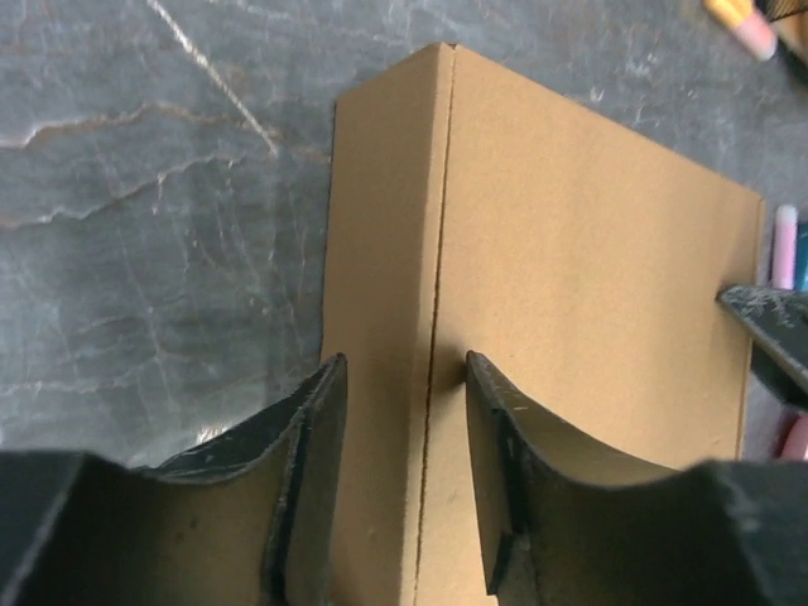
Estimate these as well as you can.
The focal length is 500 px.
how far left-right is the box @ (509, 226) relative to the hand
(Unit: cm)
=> The horizontal offset in the image from the tool tip to the box @ (509, 226) is 3.3 centimetres right.
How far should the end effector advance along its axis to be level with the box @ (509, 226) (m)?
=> The along-axis distance from the fingertips to the box @ (509, 226) works out to 0.038 metres.
